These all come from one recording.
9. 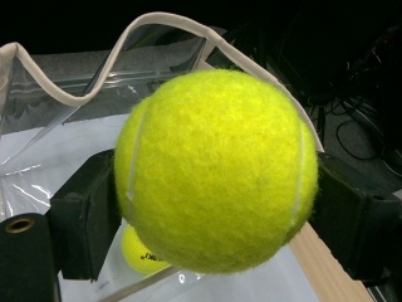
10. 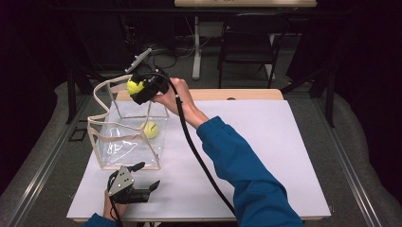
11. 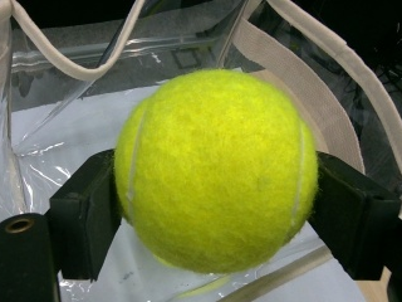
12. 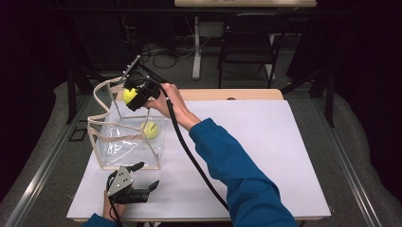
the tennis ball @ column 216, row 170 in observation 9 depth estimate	65 mm.
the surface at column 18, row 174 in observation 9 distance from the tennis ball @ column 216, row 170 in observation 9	358 mm.
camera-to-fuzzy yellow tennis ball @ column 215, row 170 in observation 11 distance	67 mm.
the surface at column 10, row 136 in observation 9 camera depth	352 mm.
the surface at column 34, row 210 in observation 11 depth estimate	286 mm.
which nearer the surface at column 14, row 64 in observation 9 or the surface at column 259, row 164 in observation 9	The surface at column 259, row 164 in observation 9.
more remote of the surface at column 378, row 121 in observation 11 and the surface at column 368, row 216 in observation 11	The surface at column 378, row 121 in observation 11.
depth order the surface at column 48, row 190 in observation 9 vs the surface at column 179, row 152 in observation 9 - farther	The surface at column 48, row 190 in observation 9.
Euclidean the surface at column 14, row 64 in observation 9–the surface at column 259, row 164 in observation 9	219 mm.
